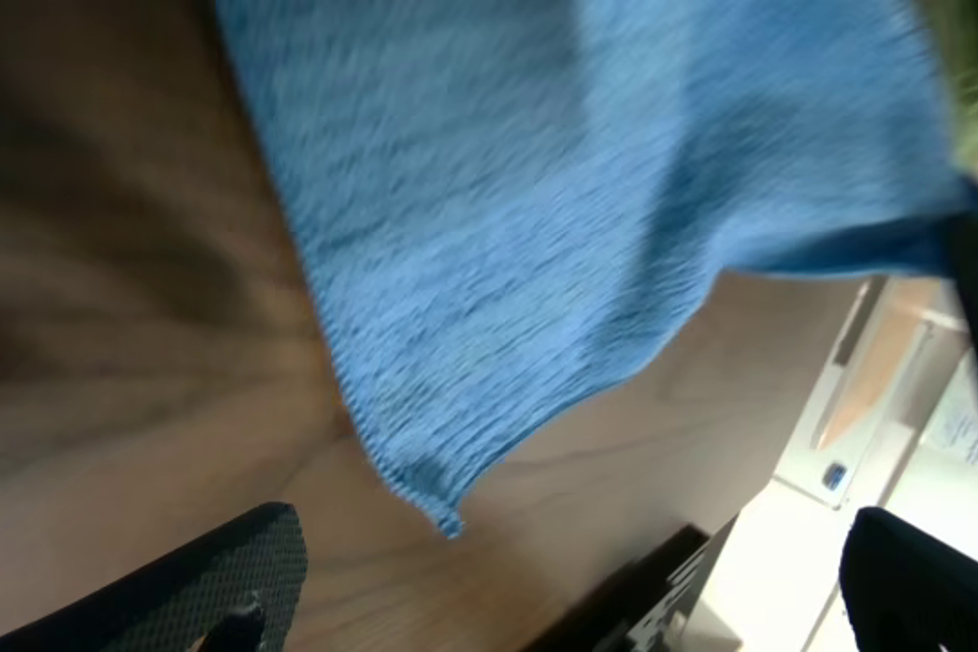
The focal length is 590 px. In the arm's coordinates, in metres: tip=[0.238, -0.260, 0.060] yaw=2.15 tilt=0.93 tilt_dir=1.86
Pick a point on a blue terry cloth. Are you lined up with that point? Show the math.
Blue terry cloth: pixel (546, 154)
Spot straight below the gripper: (295, 344)
Gap right in the picture ≈ 0.081 m
Gap up in the picture ≈ 0.019 m
Picture right, in the arm's axes = (cos(yaw), sin(yaw)) = (cos(2.15), sin(2.15)) = (-0.547, 0.837)
Picture up, in the arm's axes = (-sin(yaw), cos(yaw)) = (-0.837, -0.547)
Move = gap right × picture right + gap up × picture up = 0.081 × (-0.547, 0.837) + 0.019 × (-0.837, -0.547) = (-0.060, 0.057) m
New position = tip + move = (0.238, -0.260) + (-0.060, 0.057) = (0.178, -0.203) m
Length of the move = √((-0.060)² + 0.057²) = 0.083 m
Lined up (within 0.02 m)? 0.083 ≥ 0.02, so no
